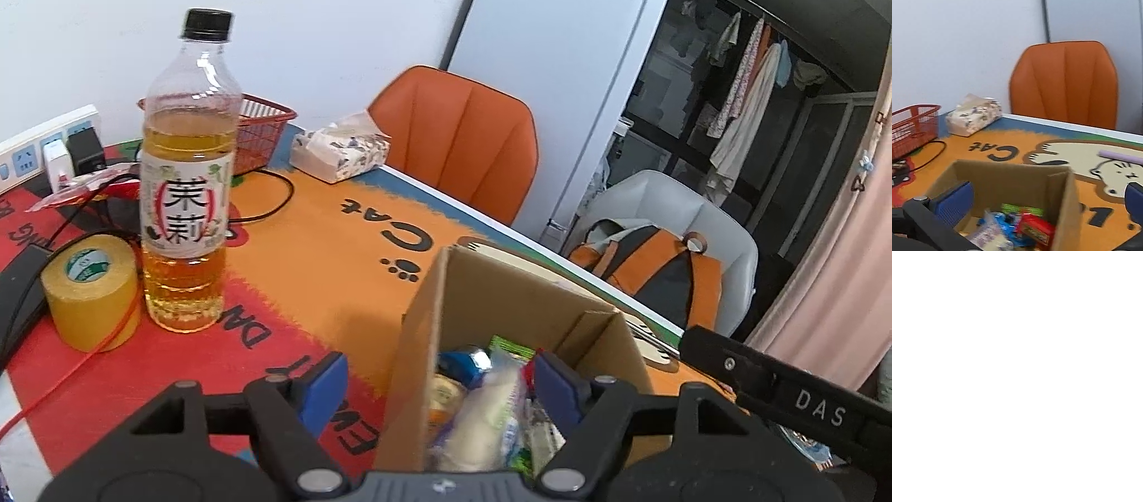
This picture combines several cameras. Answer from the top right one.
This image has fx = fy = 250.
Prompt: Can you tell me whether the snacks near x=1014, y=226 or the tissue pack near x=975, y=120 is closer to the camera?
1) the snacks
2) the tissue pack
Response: 1

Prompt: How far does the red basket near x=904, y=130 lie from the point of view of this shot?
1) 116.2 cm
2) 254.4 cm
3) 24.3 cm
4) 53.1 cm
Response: 4

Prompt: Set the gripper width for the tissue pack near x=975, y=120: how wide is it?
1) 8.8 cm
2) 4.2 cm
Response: 1

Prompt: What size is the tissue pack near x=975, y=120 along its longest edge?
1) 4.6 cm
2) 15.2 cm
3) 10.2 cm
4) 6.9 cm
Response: 2

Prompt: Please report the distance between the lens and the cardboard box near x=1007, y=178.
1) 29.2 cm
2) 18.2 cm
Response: 1

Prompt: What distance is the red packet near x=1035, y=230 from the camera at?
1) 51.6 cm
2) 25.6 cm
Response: 2

